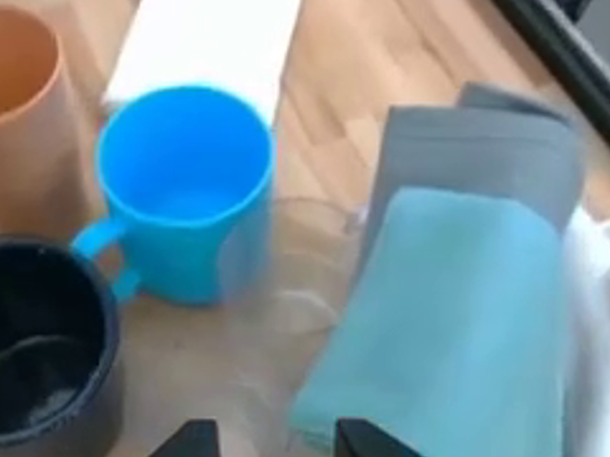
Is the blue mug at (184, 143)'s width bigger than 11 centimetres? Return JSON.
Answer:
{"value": false}
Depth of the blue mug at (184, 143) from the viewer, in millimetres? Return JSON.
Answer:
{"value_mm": 449}
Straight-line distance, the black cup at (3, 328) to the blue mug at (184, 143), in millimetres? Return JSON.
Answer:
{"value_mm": 139}
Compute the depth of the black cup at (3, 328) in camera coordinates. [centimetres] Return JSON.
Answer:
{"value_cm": 44.0}
